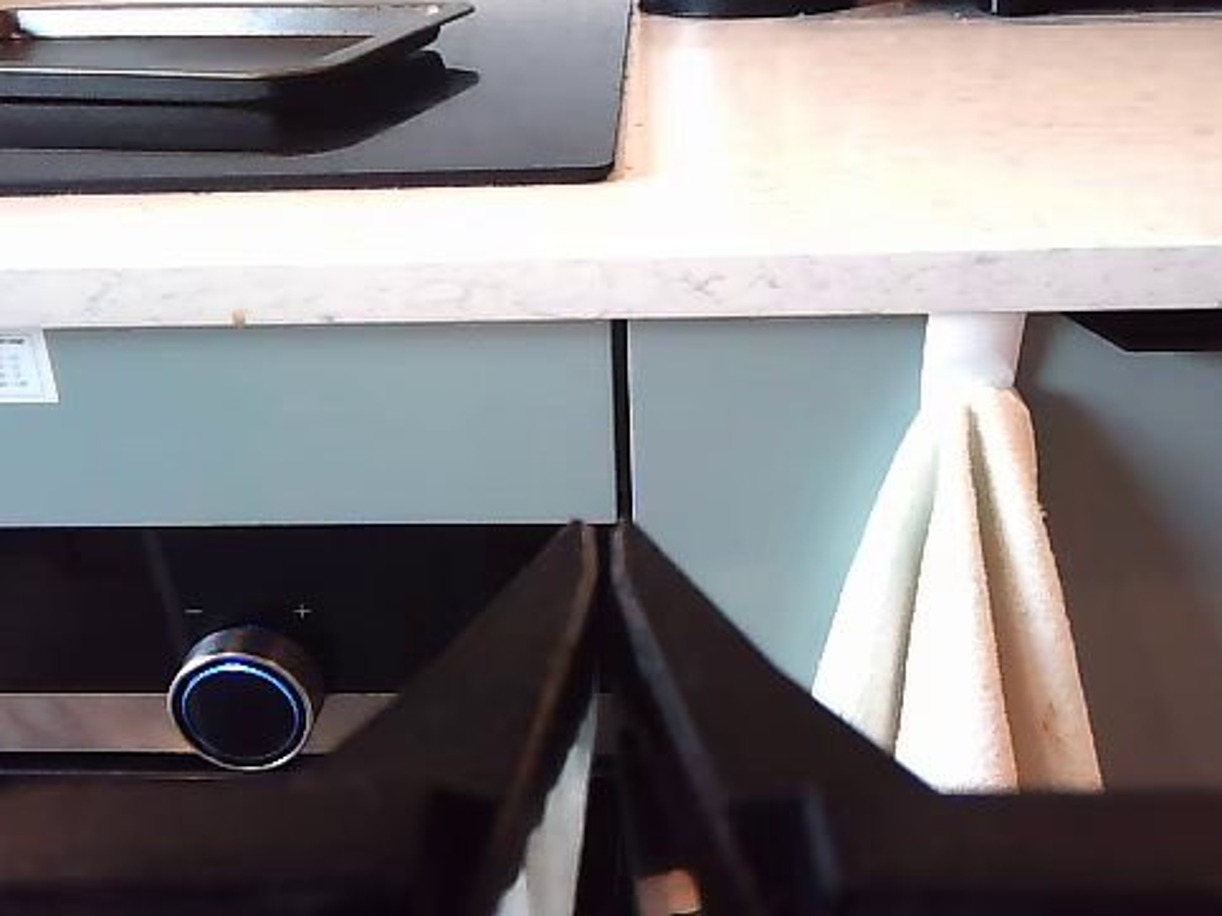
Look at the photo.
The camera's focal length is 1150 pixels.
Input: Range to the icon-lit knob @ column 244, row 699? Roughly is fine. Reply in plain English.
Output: From where the picture was taken, the icon-lit knob @ column 244, row 699 is about 16 inches away.
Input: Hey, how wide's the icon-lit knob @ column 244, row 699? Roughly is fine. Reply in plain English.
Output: The physical width of the icon-lit knob @ column 244, row 699 comes out to 2 inches.
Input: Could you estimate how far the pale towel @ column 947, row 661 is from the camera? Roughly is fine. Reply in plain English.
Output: The pale towel @ column 947, row 661 lies at roughly 13 inches from the camera.
